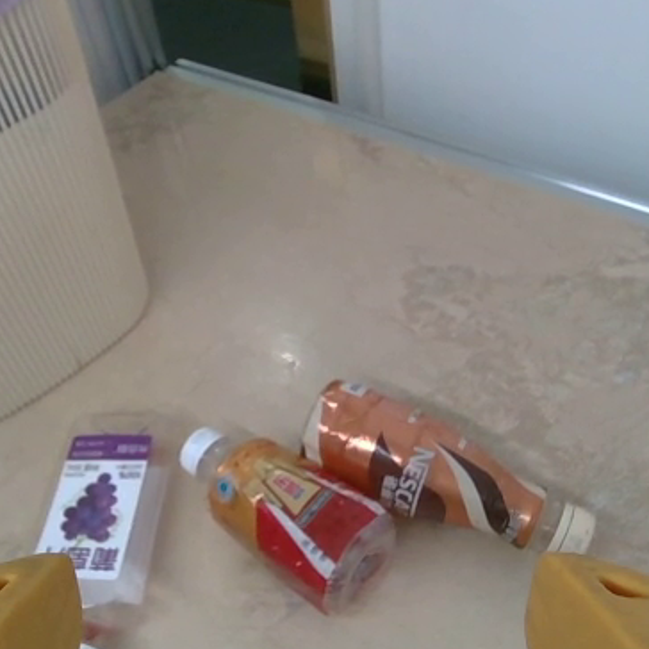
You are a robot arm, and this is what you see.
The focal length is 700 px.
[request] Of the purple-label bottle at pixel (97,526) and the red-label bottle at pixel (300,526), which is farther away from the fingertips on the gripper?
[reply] The purple-label bottle.
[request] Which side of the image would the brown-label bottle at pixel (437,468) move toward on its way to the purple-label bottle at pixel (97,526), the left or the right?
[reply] Left.
